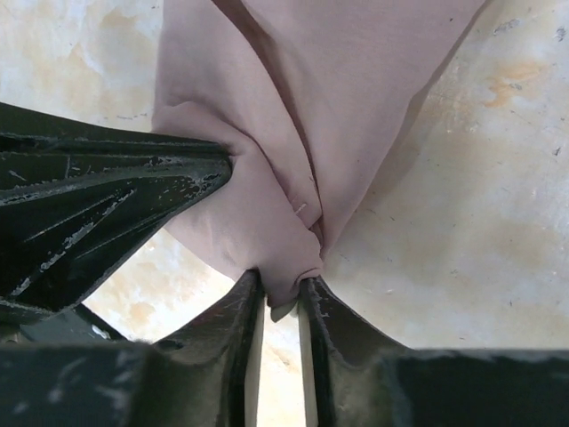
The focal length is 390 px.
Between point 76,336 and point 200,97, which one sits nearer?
point 200,97

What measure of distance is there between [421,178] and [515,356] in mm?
99

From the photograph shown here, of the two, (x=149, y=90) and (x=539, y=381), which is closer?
(x=539, y=381)

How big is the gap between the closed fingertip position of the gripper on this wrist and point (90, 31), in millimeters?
139

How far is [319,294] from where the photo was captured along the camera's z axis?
4.23 inches

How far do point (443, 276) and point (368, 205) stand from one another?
0.117 feet

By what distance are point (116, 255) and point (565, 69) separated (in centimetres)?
14.9

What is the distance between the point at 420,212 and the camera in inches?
5.07

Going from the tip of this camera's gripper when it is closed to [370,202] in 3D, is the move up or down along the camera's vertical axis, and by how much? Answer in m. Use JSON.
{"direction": "up", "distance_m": 0.025}

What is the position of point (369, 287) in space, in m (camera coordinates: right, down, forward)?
(0.033, 0.029, 0.147)

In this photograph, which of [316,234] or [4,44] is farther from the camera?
[4,44]

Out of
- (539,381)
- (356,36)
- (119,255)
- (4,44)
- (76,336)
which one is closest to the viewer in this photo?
(539,381)

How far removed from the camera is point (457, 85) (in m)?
0.11

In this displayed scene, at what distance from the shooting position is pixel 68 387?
3.1cm

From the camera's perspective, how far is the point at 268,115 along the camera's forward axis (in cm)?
13.6

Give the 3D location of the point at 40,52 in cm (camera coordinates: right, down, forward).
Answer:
(-12.4, -8.2, 19.7)

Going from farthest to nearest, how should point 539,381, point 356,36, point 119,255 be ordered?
point 119,255 → point 356,36 → point 539,381

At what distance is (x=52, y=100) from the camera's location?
20.4 cm

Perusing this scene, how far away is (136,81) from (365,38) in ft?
0.35

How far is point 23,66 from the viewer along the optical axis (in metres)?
0.21

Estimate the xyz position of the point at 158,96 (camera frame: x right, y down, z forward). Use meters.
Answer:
(-0.052, -0.049, 0.160)

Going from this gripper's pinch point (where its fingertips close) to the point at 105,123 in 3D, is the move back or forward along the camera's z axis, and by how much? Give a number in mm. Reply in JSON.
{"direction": "forward", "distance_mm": 41}

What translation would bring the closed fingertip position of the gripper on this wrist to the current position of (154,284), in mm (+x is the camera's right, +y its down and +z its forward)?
(-71, 17, 63)

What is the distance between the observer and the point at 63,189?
10.2 cm

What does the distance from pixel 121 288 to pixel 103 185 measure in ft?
0.44

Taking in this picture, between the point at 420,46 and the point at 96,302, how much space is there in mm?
236

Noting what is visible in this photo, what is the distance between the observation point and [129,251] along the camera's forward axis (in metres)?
0.14
